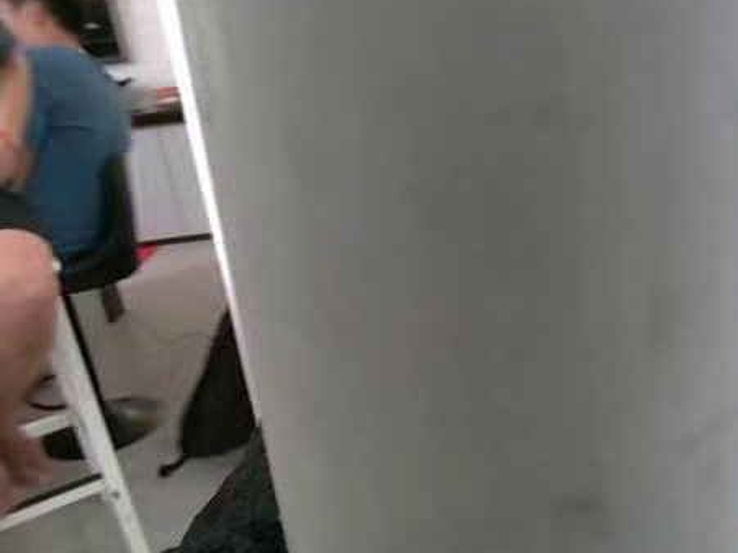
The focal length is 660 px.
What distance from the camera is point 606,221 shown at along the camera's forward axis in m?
0.048

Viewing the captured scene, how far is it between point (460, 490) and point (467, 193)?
0.082ft

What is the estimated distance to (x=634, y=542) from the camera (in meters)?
0.055

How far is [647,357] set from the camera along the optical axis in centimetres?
5.1

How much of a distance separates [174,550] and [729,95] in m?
0.064

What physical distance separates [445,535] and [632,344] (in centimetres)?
2.3

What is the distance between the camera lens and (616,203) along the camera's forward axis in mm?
47

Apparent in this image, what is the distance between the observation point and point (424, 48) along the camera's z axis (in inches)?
1.82

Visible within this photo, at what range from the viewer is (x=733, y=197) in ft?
0.160

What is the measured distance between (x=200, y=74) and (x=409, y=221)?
23 mm

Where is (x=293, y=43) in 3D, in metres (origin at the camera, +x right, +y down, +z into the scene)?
(-0.005, -0.017, 0.050)

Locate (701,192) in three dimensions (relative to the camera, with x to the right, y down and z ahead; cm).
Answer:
(2.5, -0.6, 4.8)

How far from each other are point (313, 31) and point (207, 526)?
4.9 cm

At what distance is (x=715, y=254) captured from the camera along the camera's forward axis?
0.050 m

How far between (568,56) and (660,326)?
0.84 inches

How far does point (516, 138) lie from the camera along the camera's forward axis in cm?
4.7

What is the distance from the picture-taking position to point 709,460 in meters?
0.054

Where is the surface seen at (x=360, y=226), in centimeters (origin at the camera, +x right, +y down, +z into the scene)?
(-0.1, -0.4, 5.1)
